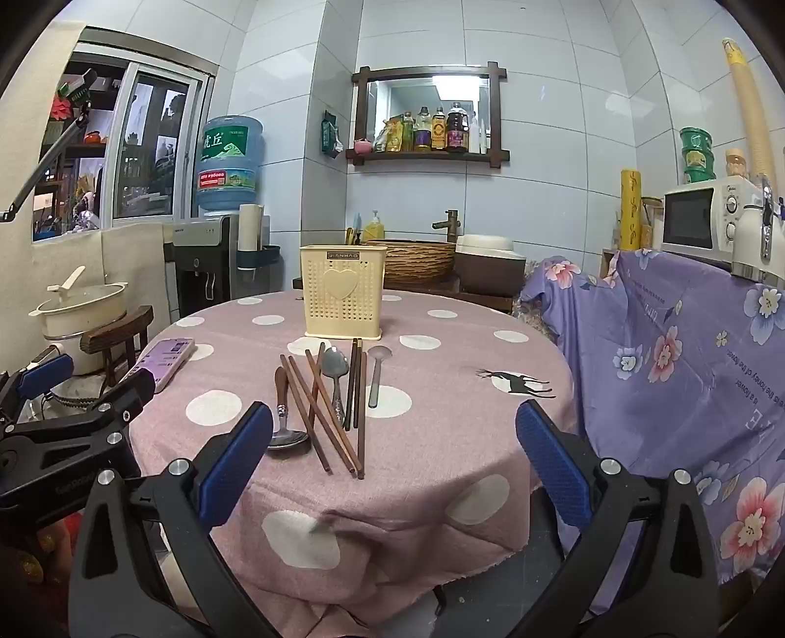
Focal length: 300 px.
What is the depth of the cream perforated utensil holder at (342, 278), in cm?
50.8
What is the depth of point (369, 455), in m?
0.242
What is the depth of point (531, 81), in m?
1.017
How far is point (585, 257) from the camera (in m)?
1.198
